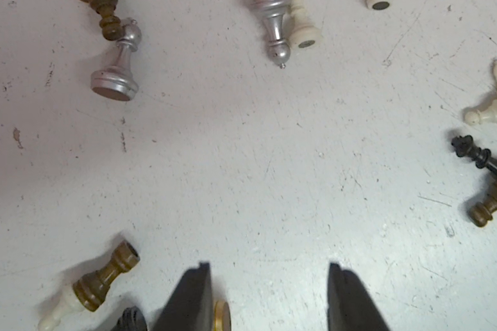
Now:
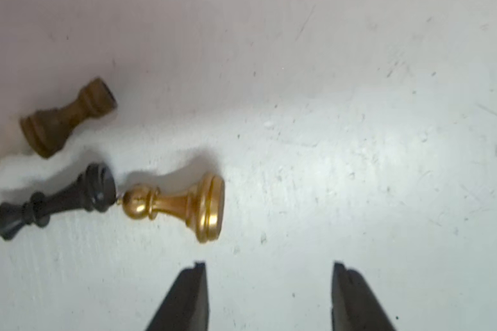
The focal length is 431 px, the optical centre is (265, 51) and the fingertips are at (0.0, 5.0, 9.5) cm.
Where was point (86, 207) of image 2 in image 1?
out of view
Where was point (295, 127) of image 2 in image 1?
[277, 247]
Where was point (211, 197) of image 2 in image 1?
[216, 318]
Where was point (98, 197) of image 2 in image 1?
out of view
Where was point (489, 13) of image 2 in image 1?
[410, 123]
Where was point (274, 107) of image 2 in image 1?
[257, 234]
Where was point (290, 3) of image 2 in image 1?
[255, 152]
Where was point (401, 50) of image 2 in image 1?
[347, 167]
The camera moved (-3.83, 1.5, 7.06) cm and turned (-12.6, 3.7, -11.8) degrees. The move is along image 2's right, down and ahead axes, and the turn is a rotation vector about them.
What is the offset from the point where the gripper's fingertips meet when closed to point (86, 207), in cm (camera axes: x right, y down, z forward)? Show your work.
In image 1: out of view, so can't triangulate
Depth by eye: about 16.3 cm
Right of the camera: about -6.8 cm
Down from the camera: about 5.5 cm
From the fingertips = (right, down, depth) - fingertips = (-6.8, 5.5, 16.3) - (0.0, 5.0, 9.5) = (-6.8, 0.5, 6.8) cm
If I closed now, would that point be between the fingertips? no
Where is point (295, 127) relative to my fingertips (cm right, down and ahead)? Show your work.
In image 1: (277, 247)
Lens distortion: small
Corrected for the turn = (277, 247) rotated by (12.6, -3.7, 11.8) degrees = (221, 138)
Parallax in x = 221 - 295 = -74 px
Pixels from centre = 221 - 265 = -44 px
Depth = (focal length * move right - pixels from centre * move ahead) / parallax = (431 * (-3.83) - (-44) * 7.06) / (-74) = (-1650.73 - (-310.64)) / (-74) = -1340.09 / (-74) = 18.1 cm
Right of the camera: about 1.3 cm
Down from the camera: about 3.0 cm
From the fingertips = (right, down, depth) - fingertips = (1.3, 3.0, 18.1) - (0.0, 5.0, 9.5) = (1.3, -2.0, 8.6) cm
If I closed now, would that point be between the fingertips? no
